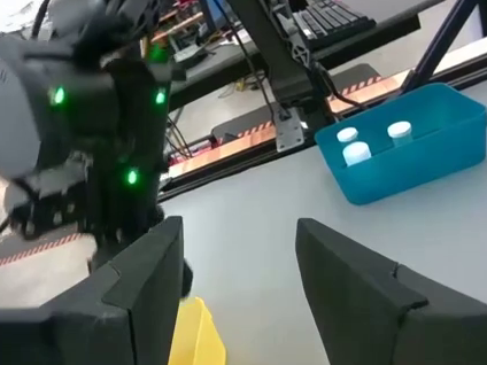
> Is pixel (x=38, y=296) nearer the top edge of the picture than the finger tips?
No.
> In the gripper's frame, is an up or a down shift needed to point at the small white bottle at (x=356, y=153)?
It's down.
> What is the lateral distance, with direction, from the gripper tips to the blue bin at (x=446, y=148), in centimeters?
Probably 27.7 centimeters to the right.
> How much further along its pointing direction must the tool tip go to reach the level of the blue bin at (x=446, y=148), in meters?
About 0.333 meters along the axis.
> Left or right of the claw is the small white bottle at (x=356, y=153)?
For the small white bottle at (x=356, y=153), it's right.
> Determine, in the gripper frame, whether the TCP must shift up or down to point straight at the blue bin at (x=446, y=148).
To aim directly at the blue bin at (x=446, y=148), the end effector must shift, in its own frame, down.
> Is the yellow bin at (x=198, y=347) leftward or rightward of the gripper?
That's left.
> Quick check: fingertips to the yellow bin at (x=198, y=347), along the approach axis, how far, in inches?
Looks like 6.9 inches.
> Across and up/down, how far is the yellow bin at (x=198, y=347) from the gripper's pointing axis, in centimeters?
It's 2.0 centimeters to the left and 22.4 centimeters down in the gripper's frame.
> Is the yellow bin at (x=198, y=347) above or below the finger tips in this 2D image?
The yellow bin at (x=198, y=347) appears below the finger tips in the 2D image.
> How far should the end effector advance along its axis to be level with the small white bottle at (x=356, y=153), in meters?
0.362 meters along the approach axis.
